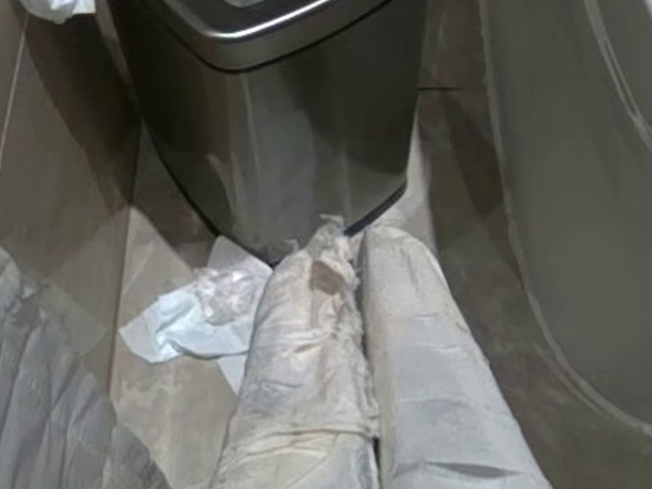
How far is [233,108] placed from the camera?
63.3cm

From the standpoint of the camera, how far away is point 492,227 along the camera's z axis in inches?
32.83

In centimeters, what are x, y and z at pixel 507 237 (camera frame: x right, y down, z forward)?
(15.4, -0.4, 82.9)

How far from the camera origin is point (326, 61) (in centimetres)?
62.0

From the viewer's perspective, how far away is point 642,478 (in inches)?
27.45

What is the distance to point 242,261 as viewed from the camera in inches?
30.98

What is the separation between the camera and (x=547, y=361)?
2.496 feet

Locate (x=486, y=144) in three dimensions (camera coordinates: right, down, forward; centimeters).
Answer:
(14.4, -8.8, 88.2)

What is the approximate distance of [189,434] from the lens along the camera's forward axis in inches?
29.28

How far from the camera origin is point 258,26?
57.4 cm

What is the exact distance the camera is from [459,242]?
825mm
